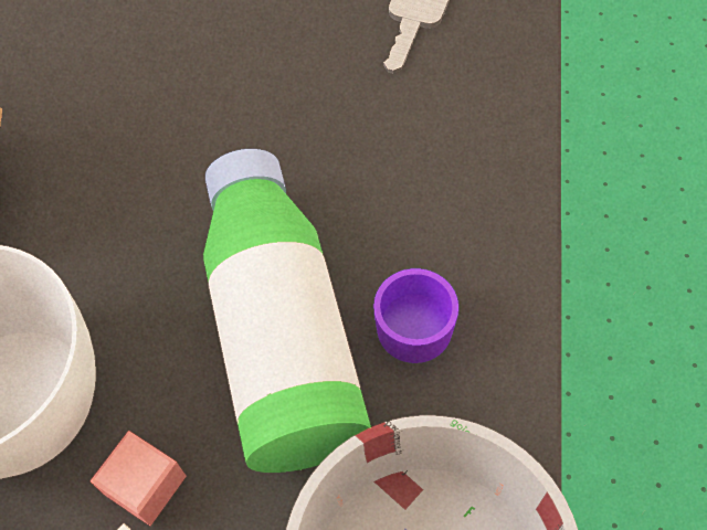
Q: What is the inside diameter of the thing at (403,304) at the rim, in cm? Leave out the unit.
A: 2.7
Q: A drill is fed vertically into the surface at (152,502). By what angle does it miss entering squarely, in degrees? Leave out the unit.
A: 89
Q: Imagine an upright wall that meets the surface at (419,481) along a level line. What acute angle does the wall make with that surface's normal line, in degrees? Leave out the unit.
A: 0
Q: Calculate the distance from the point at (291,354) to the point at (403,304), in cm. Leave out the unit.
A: 6.7
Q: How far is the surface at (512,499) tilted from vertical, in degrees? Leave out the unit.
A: 11
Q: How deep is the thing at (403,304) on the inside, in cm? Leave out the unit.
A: 1.6
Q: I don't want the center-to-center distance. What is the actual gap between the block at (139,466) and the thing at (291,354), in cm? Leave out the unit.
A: 2.4
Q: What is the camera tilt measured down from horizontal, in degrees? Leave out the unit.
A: 62
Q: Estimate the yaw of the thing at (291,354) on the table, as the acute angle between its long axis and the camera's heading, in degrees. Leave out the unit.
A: 11
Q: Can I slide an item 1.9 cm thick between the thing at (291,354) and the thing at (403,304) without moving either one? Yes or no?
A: No.
